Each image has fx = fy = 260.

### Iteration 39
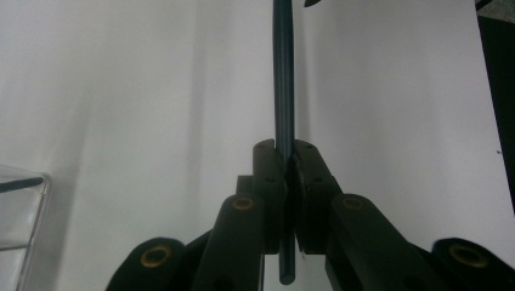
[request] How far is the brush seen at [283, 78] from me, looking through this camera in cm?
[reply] 8.2 cm
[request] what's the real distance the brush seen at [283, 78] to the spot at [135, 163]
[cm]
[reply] 12.7 cm
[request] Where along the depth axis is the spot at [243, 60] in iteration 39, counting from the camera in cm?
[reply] 19.0 cm

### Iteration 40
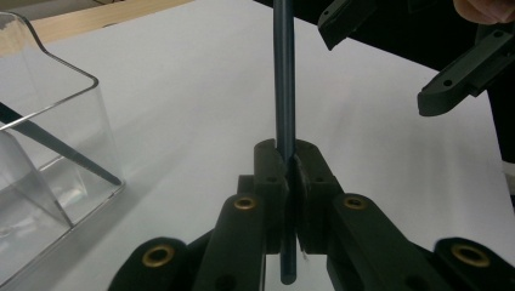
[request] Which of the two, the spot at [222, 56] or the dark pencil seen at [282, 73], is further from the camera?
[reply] the spot at [222, 56]

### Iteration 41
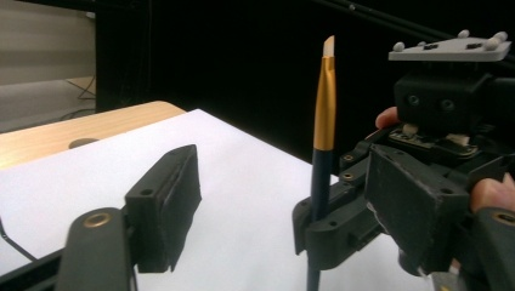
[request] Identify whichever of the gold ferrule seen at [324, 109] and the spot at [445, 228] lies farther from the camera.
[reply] the gold ferrule seen at [324, 109]
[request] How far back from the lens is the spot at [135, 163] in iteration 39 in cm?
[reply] 16.8 cm
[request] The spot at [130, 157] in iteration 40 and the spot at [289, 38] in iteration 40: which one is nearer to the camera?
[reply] the spot at [289, 38] in iteration 40

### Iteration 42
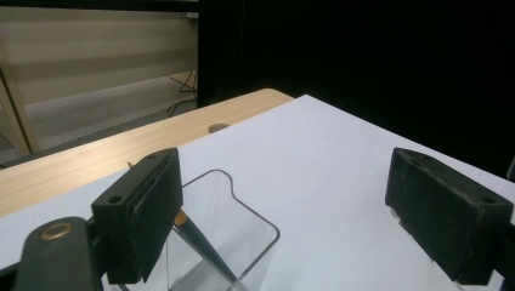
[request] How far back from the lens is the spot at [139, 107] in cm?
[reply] 175.9 cm
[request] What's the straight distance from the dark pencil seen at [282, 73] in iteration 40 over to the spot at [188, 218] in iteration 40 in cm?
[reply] 13.5 cm
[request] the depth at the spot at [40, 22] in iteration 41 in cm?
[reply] 126.6 cm
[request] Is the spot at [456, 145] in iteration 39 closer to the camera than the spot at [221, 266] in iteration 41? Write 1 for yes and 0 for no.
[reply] 1
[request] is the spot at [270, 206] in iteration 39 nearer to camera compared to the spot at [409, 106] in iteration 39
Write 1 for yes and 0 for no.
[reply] 1
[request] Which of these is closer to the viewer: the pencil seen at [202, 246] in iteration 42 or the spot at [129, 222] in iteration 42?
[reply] the spot at [129, 222] in iteration 42
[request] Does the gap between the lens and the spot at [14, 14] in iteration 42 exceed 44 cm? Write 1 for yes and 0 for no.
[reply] 1
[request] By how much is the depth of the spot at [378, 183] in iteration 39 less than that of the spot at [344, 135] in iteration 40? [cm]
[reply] 11.2 cm
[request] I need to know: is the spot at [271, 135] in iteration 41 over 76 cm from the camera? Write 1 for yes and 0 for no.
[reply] 1
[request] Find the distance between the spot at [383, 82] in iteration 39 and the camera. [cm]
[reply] 18.6 cm
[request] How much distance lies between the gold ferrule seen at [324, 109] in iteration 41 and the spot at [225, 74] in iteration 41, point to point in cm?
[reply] 126.0 cm
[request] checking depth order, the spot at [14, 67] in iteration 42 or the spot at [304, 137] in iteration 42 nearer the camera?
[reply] the spot at [304, 137] in iteration 42
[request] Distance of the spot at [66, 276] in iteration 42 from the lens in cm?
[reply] 4.6 cm
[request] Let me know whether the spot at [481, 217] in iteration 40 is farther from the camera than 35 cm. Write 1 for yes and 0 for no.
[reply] 0
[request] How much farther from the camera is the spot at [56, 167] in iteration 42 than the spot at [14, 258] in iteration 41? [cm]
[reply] 10.3 cm
